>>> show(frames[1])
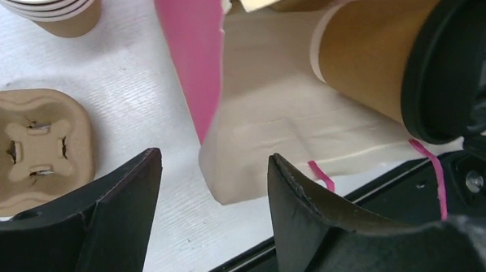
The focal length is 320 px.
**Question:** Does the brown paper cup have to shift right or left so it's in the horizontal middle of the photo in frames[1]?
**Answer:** left

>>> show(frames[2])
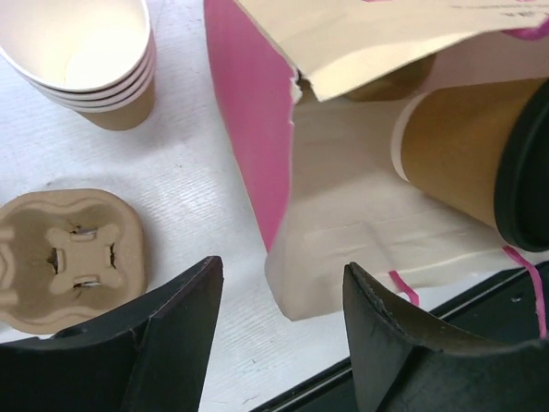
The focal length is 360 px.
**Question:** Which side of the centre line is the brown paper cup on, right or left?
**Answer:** right

